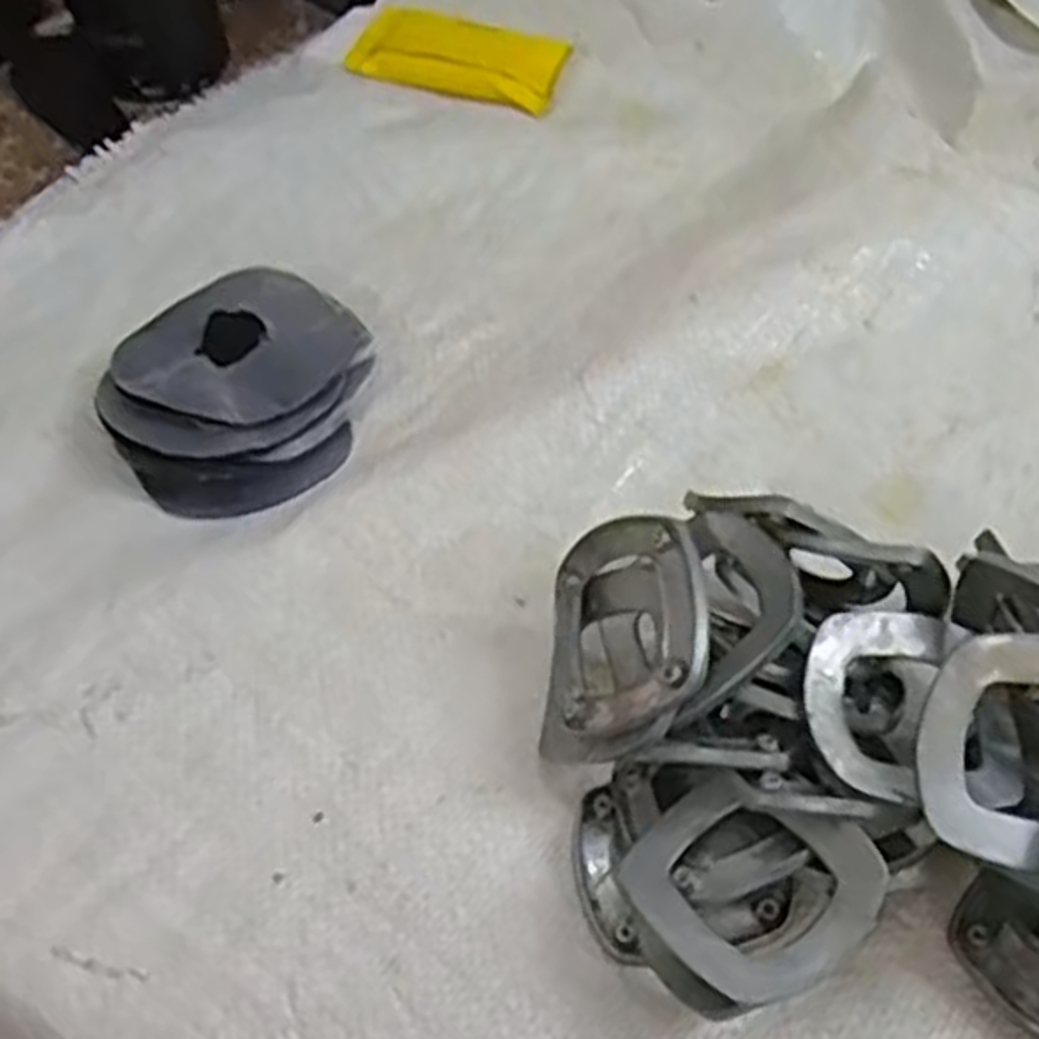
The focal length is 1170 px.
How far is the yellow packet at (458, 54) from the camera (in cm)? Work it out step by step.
Opposite edges: (358, 36), (557, 82)
True span ≈ 9.7 cm
Apparent span = sqrt((557 - 358)^2 + (82 - 36)^2) = 204 px
Depth = focal length * true span / apparent span = 1170 * 9.7 / 204 = 55.6 cm
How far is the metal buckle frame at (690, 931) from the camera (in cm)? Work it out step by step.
Opposite edges: (679, 997), (854, 823)
True span ≈ 6.4 cm
Apparent span = sqrt((854 - 679)^2 + (997 - 823)^2) = 247 px
Depth = focal length * true span / apparent span = 1170 * 6.4 / 247 = 30.3 cm
